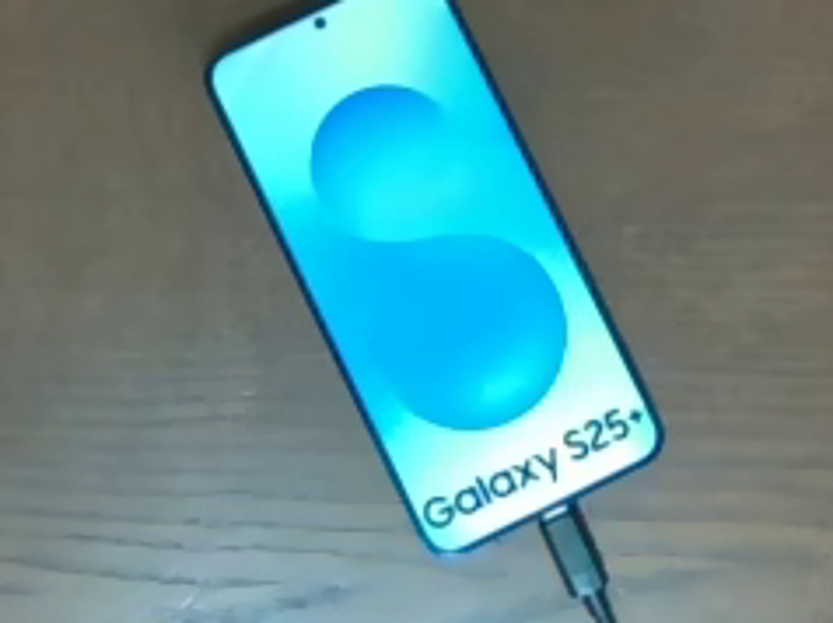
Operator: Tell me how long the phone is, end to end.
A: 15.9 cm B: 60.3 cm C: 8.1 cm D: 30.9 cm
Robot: A
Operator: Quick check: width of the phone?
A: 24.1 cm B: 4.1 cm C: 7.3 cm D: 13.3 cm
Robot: C
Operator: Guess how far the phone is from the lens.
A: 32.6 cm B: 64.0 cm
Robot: A
